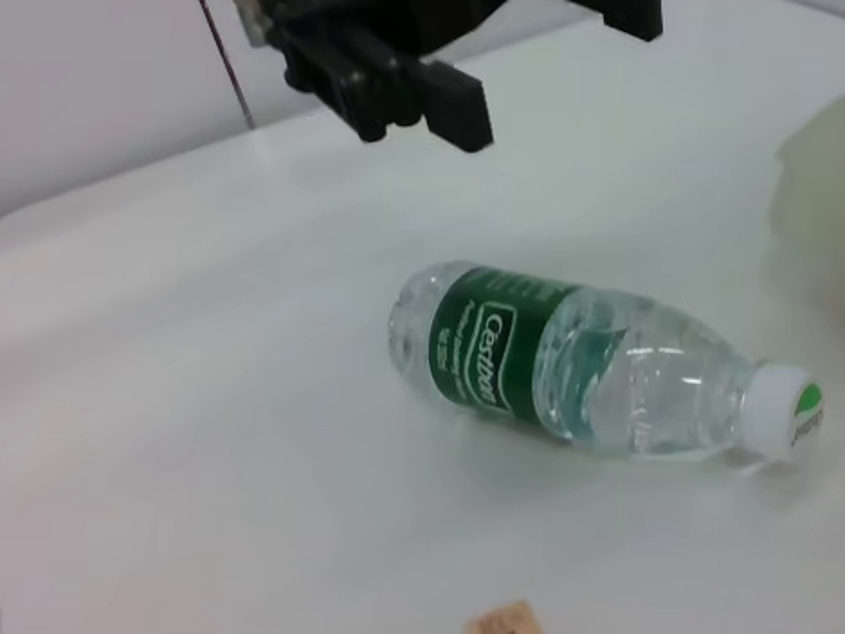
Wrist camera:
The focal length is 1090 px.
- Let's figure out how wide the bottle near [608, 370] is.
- Close to 2.3 inches.
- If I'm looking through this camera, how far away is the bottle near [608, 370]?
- About 15.3 inches from the camera.
